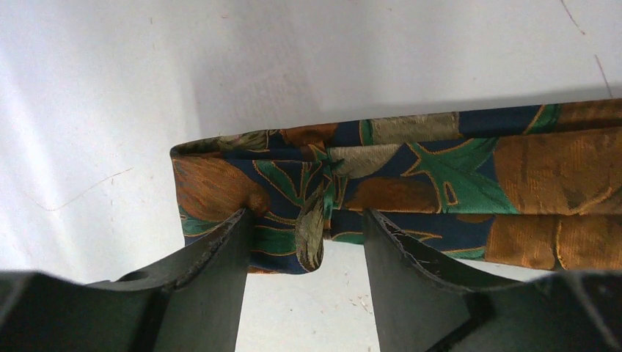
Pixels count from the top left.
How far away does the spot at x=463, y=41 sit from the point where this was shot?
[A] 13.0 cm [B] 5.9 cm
[A] 13.0 cm
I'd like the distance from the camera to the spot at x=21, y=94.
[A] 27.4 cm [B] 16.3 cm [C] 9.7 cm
[A] 27.4 cm
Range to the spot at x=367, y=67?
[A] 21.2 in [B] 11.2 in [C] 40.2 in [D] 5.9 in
[D] 5.9 in
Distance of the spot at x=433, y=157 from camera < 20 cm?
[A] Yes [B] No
[A] Yes
